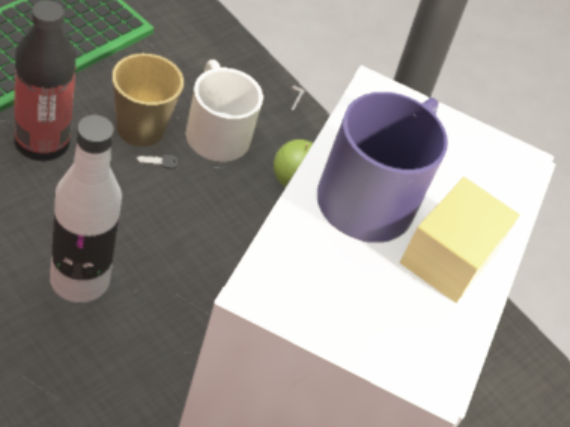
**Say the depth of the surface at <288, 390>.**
736 millimeters

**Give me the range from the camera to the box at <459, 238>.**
717 millimeters

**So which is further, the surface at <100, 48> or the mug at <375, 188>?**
the surface at <100, 48>

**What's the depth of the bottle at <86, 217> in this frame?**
941 millimeters

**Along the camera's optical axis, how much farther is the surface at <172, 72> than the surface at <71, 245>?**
190 millimeters

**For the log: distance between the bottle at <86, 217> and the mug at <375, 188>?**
335 millimeters

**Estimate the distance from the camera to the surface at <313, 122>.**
1271 millimeters

